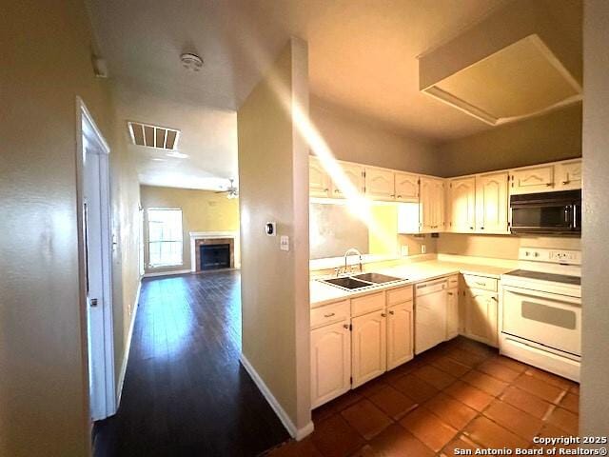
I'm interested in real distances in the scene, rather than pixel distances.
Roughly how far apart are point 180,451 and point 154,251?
22.8 ft

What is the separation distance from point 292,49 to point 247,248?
5.67 feet

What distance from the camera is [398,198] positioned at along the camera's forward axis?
298 centimetres

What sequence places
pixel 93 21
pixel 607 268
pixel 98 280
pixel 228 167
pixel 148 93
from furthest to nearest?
pixel 228 167 → pixel 148 93 → pixel 98 280 → pixel 93 21 → pixel 607 268

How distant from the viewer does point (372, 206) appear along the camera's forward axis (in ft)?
11.8

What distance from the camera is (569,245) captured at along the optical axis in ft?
8.82

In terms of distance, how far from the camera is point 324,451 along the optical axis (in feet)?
5.33

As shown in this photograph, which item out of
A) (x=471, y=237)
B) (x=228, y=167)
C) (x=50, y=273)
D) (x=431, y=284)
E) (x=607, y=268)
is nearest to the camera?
(x=607, y=268)

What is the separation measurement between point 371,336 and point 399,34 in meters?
2.38

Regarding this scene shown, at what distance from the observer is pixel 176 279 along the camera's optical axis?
22.4 ft

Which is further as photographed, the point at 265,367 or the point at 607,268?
the point at 265,367

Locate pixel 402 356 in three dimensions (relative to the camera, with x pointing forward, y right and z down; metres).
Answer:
(2.49, 1.00, 1.31)

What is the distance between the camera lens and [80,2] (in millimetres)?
1262

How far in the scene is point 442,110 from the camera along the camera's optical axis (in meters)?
2.78

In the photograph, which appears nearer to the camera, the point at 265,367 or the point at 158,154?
the point at 265,367

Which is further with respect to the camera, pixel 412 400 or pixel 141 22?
pixel 412 400

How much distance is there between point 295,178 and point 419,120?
2.23 metres

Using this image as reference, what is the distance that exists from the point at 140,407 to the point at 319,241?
7.83ft

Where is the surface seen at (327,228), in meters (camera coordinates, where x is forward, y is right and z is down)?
(3.29, 0.32, 0.01)

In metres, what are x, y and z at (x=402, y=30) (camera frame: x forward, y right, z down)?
(1.60, 0.64, -1.30)

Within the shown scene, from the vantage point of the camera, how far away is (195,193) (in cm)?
782

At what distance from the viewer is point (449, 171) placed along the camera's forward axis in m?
3.79

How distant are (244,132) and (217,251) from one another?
20.9 feet
